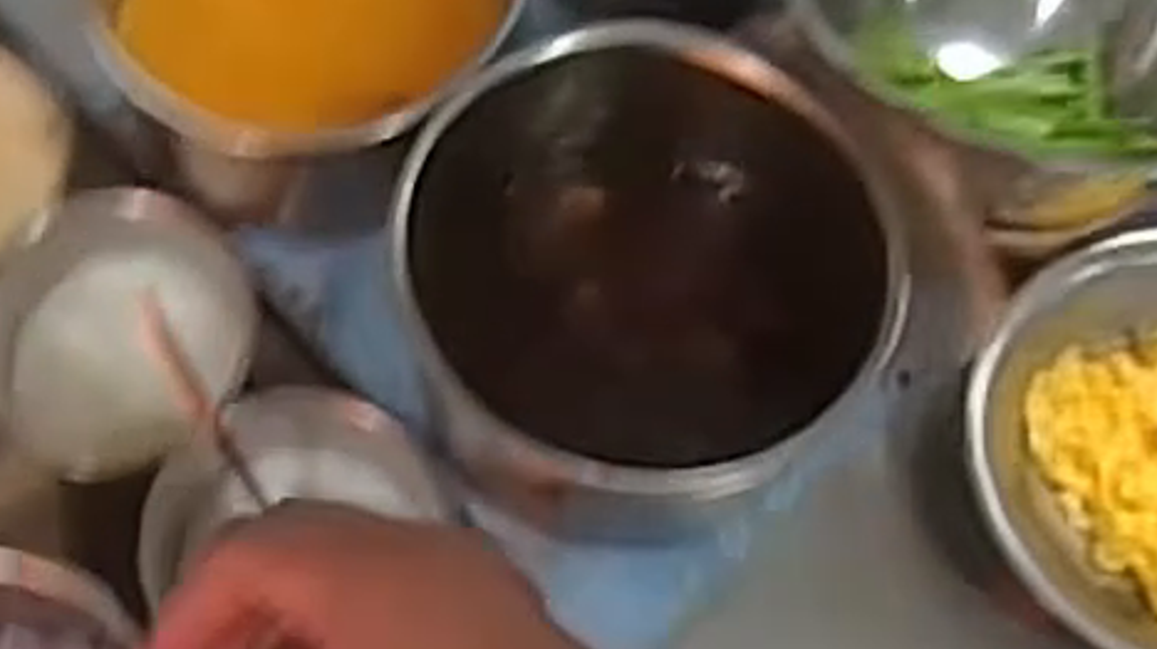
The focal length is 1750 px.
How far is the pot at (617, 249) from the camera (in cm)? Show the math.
Opposite edges: (391, 279), (912, 279)
Actual size ≈ 19.5 cm
Apparent size = 912 − 391 = 521 px
Depth = focal length × actual size ÷ apparent size = 1750 × 19.5 ÷ 521 = 65.5 cm
